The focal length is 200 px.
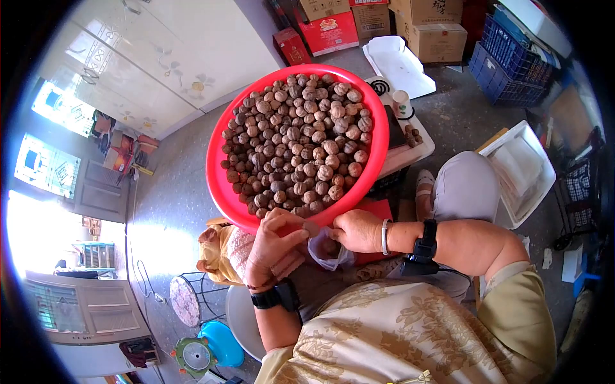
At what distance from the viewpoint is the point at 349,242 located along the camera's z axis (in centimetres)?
33.1

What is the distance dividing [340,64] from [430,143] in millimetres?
959

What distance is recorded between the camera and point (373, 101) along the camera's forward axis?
44.2 cm

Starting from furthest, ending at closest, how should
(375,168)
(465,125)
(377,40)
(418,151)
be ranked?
(377,40) > (465,125) > (418,151) > (375,168)

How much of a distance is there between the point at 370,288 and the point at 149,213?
6.667 feet

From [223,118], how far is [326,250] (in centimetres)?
52.6

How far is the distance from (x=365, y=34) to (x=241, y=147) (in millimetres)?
1212

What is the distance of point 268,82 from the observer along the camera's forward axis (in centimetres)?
58.5

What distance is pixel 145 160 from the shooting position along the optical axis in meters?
1.742

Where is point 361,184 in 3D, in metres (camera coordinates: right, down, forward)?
(0.102, -0.022, 0.403)

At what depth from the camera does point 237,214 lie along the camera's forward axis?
490mm

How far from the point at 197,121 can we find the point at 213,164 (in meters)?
1.271

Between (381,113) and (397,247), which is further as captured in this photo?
(381,113)

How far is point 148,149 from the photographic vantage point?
1.769m

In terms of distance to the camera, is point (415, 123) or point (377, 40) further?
point (377, 40)

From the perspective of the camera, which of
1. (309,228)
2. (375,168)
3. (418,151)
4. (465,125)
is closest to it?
(309,228)

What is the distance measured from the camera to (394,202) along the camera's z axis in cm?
80.9

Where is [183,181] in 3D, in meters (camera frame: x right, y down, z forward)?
(-1.015, -0.109, 1.311)

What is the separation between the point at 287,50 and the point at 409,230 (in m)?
1.236

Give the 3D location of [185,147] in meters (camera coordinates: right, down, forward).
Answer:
(-1.102, -0.413, 1.425)

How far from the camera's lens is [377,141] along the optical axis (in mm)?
416

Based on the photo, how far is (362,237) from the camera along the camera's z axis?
0.311m

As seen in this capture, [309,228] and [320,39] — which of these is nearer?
[309,228]
